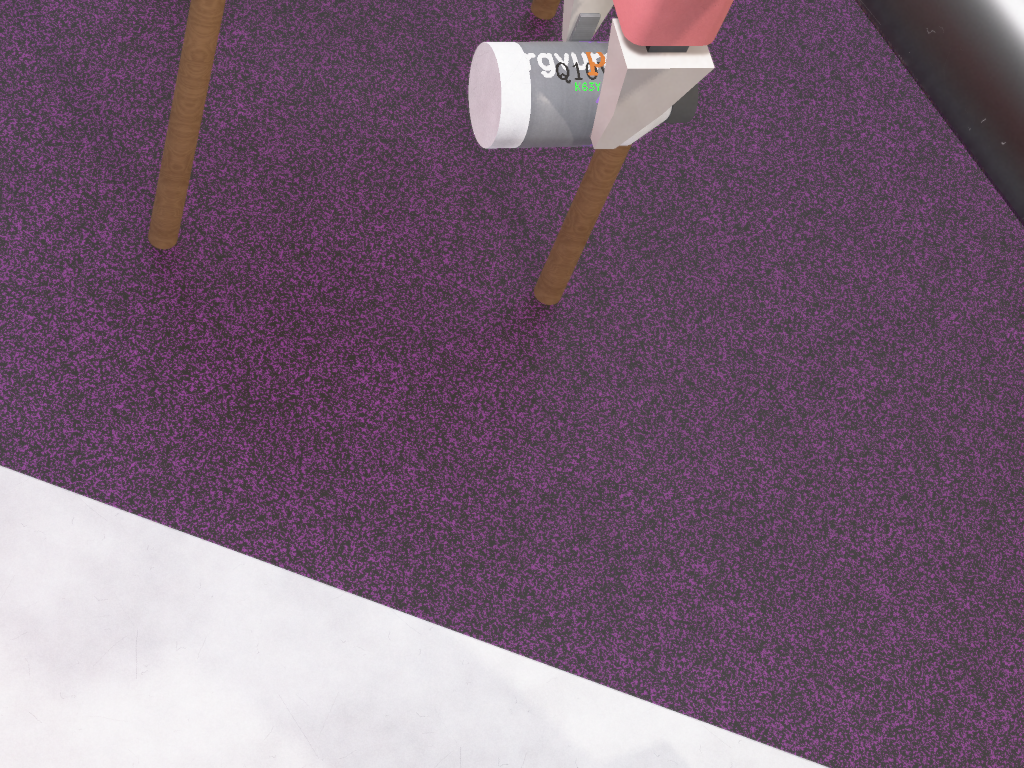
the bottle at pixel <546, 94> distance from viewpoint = 1.0m
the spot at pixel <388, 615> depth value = 1.2m
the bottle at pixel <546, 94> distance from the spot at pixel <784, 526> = 1.1m
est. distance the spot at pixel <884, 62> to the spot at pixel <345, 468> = 0.9m
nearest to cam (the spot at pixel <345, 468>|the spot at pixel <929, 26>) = The spot at pixel <929, 26>
